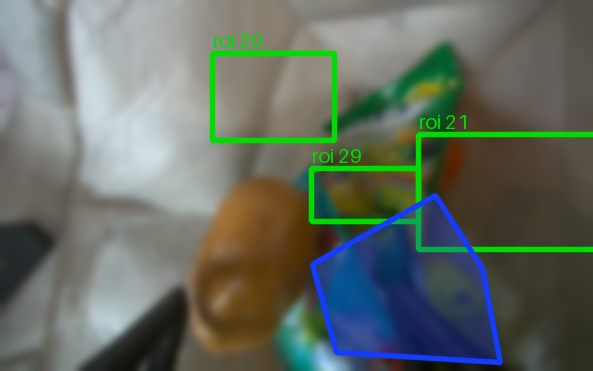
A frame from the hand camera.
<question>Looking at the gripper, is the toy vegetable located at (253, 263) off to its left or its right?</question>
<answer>The toy vegetable located at (253, 263)? left.</answer>
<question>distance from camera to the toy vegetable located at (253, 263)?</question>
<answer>Roughly 9.1 cm from the viewpoint.</answer>
